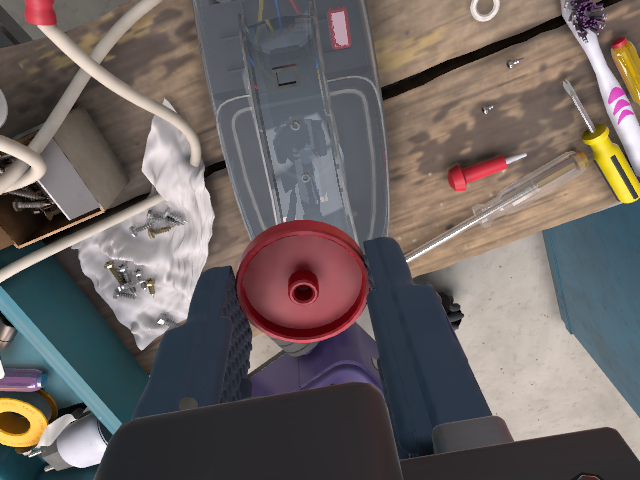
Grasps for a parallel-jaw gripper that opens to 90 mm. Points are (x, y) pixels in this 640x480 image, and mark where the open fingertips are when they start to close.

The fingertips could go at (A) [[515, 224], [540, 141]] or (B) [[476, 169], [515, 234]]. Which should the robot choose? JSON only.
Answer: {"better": "A", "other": "blocked"}

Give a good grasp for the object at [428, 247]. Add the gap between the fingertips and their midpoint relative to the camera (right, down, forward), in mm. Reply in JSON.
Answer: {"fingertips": [[476, 185], [500, 227]], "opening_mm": 37, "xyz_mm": [113, -22, 327]}

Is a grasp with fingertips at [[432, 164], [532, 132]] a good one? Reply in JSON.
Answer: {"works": false, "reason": "slips"}

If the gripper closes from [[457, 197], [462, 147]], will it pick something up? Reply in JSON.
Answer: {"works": true}

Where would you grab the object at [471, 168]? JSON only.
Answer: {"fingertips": [[479, 188], [480, 145]]}

